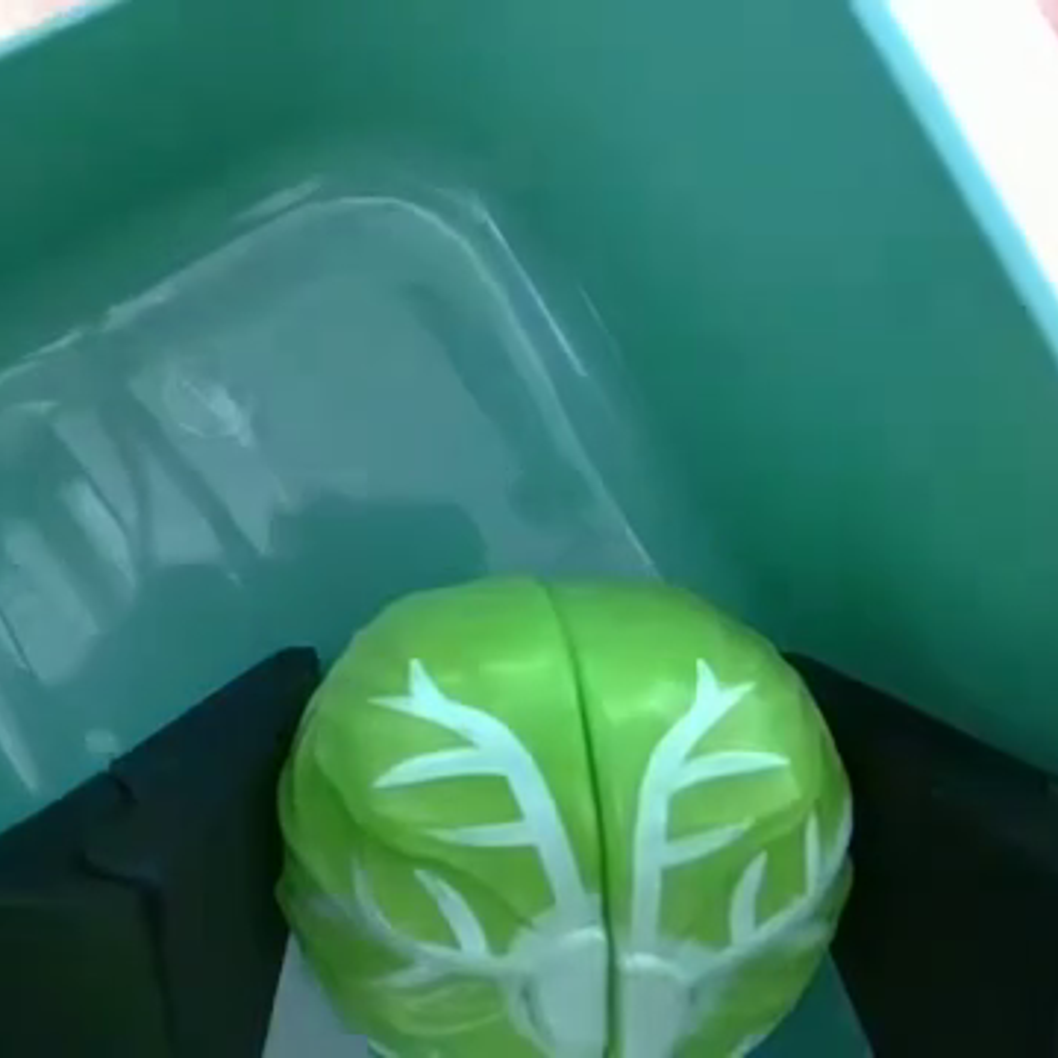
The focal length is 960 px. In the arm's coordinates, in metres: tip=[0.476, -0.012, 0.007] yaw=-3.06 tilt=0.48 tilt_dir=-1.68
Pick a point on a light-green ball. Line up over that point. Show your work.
Light-green ball: pixel (568, 818)
Where the gripper would land: (557, 704)
Gap right in the image ~ -0.006 m
Gap up in the image ~ -0.007 m
Image right, in the arm's axes = (cos(yaw), sin(yaw)) = (cos(-3.06), sin(-3.06)) = (-0.997, -0.082)
Image up, in the arm's axes = (-sin(yaw), cos(yaw)) = (0.082, -0.997)
Move = gap right * image right + gap up * image up = -0.006 * (-0.997, -0.082) + (-0.007) * (0.082, -0.997) = (0.005, 0.007) m
New position = tip + move = (0.476, -0.012) + (0.005, 0.007) = (0.481, -0.005) m
Length of the move = sqrt(0.005**2 + 0.007**2) = 0.009 m
Lined up already (within 0.02 m)? 0.009 < 0.02, so yes
